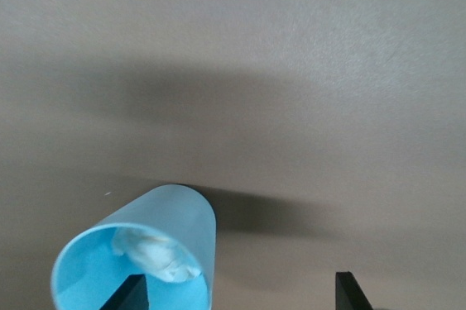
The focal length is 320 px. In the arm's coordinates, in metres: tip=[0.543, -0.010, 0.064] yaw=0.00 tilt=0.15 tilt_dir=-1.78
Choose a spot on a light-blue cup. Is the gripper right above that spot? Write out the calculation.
Light-blue cup: pixel (88, 273)
Where the gripper would land: (250, 220)
Gap right in the image ≈ -0.086 m
Gap up in the image ≈ -0.005 m
Image right, in the arm's axes = (cos(yaw), sin(yaw)) = (cos(0.00), sin(0.00)) = (1.000, 0.000)
Image up, in the arm's axes = (-sin(yaw), cos(yaw)) = (0.000, 1.000)
Move = gap right × image right + gap up × image up = -0.086 × (1.000, 0.000) + (-0.005) × (0.000, 1.000) = (-0.086, -0.005) m
Target = tip + move = (0.543, -0.010) + (-0.086, -0.005) = (0.457, -0.015) m
Distance to move = √((-0.086)² + (-0.005)²) = 0.086 m
Lined up (within 0.02 m)? 0.086 ≥ 0.02, so no
